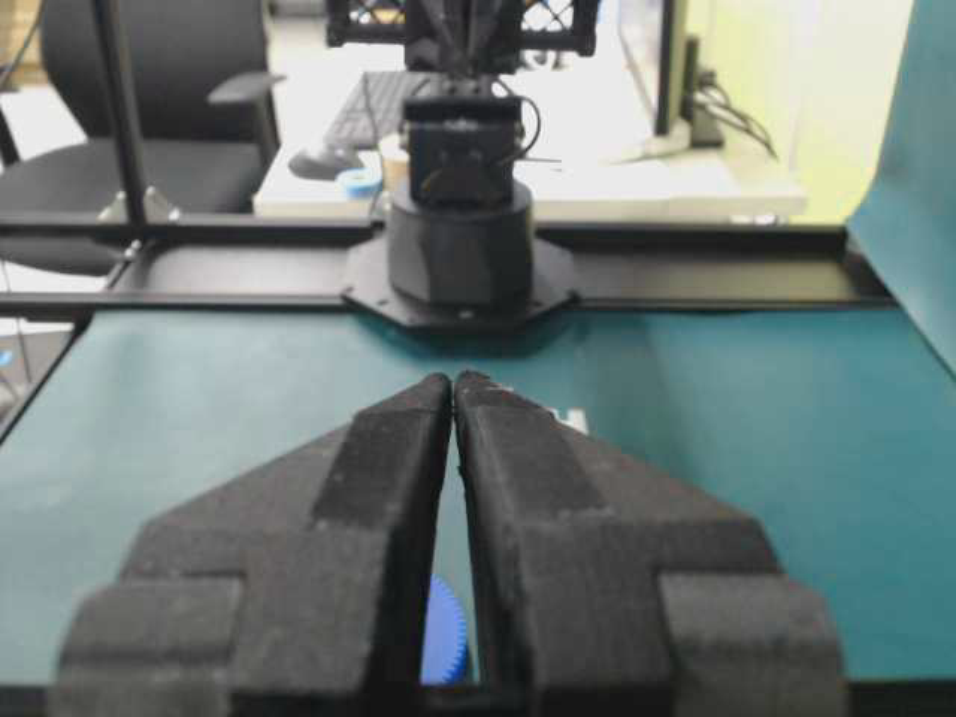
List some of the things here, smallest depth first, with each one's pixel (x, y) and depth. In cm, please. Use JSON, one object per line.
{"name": "blue tape roll", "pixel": [356, 182], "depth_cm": 100.2}
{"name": "black computer mouse", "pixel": [323, 162], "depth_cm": 106.2}
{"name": "computer monitor", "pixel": [653, 32], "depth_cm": 115.7}
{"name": "black office chair", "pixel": [203, 82], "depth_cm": 177.7}

